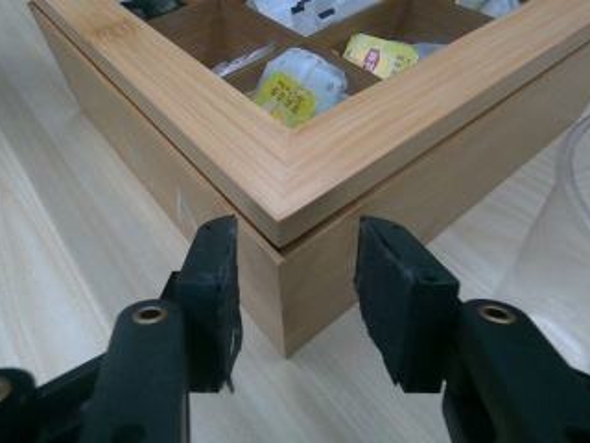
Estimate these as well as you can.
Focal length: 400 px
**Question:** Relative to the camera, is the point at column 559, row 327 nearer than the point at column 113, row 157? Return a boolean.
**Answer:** True

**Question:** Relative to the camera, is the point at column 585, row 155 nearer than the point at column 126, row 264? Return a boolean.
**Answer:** True

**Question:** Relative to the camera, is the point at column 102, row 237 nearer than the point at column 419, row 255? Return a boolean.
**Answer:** False

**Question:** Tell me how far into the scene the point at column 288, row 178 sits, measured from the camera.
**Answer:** It's about 0.10 m away.

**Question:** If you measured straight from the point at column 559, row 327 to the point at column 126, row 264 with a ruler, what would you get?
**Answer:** ~0.18 m

